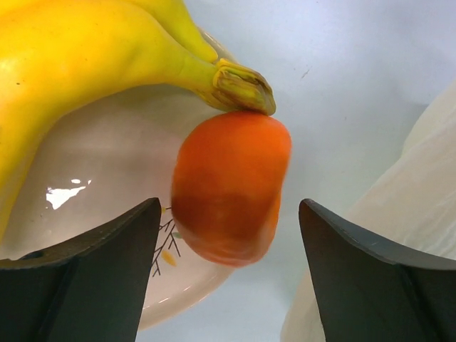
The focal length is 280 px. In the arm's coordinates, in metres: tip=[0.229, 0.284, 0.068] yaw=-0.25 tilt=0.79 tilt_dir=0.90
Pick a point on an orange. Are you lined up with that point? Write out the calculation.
Orange: at (233, 159)
Going straight down, the gripper lands at: (226, 201)
Offset right in the picture ≈ -0.002 m
Offset up in the picture ≈ 0.024 m
Picture right, in the arm's axes = (cos(yaw), sin(yaw)) = (cos(-0.25), sin(-0.25)) = (0.969, -0.247)
Picture up, in the arm's axes = (-sin(yaw), cos(yaw)) = (0.247, 0.969)
Move = offset right · picture right + offset up · picture up = -0.002 · (0.969, -0.247) + 0.024 · (0.247, 0.969) = (0.004, 0.024) m
New position = tip + move = (0.229, 0.284) + (0.004, 0.024) = (0.233, 0.308) m
Length of the move = √(0.004² + 0.024²) = 0.024 m
Lined up (within 0.02 m)? 0.024 ≥ 0.02, so no
